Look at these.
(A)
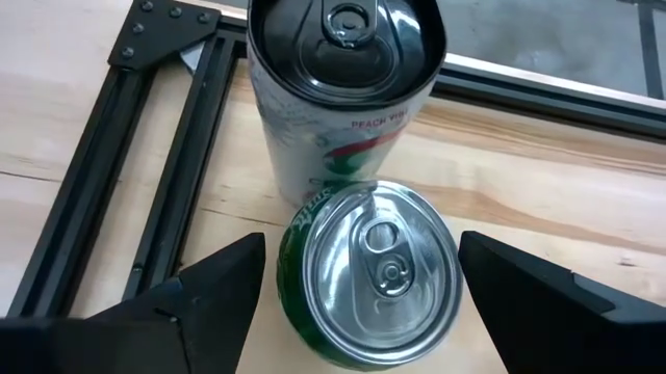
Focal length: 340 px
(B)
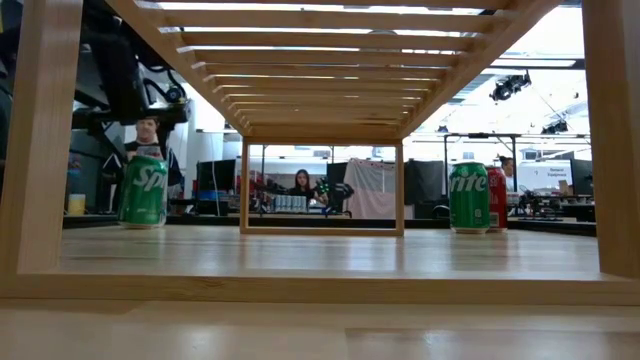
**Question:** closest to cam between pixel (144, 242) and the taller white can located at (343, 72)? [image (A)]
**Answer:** The taller white can located at (343, 72)

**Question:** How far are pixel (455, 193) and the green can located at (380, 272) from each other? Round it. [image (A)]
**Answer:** ~16 centimeters

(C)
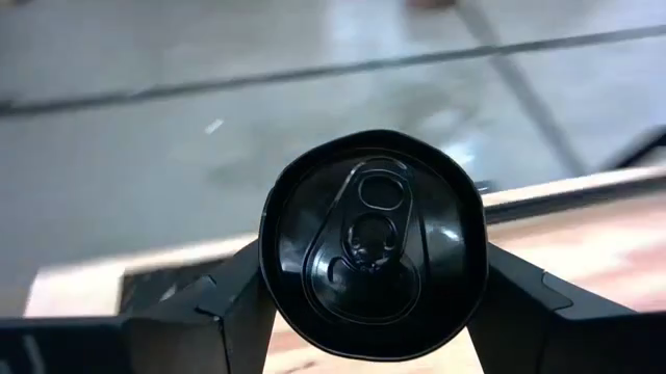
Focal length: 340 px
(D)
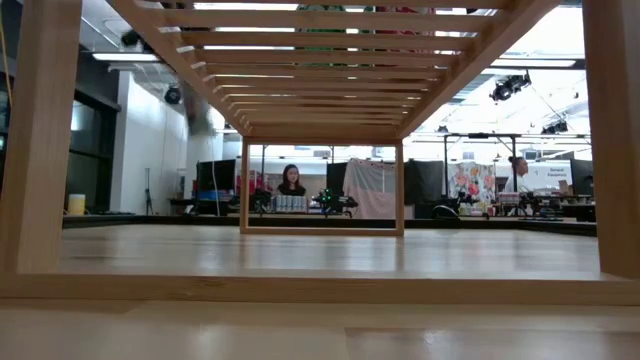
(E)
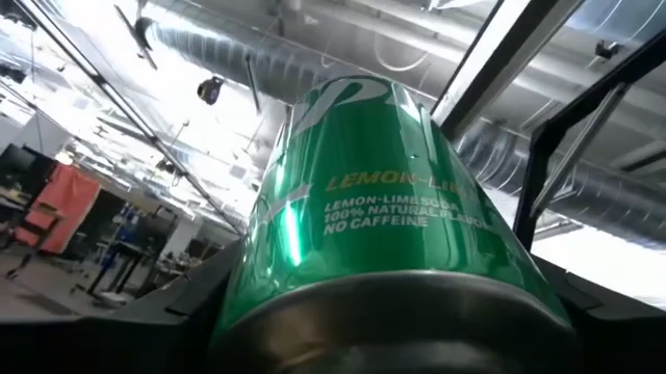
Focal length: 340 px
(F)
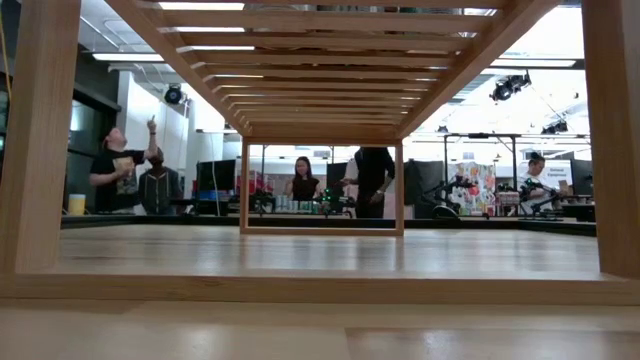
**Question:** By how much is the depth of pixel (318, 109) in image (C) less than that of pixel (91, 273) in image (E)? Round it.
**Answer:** 350 centimeters

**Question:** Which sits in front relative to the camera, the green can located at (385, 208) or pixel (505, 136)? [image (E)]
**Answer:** The green can located at (385, 208)

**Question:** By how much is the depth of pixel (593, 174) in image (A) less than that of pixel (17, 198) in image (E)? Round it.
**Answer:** 316 centimeters

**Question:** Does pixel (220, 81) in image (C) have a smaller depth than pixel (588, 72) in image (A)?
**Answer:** No

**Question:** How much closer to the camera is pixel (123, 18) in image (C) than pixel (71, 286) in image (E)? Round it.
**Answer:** 273 centimeters

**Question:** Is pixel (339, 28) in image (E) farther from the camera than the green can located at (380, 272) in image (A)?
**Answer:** Yes

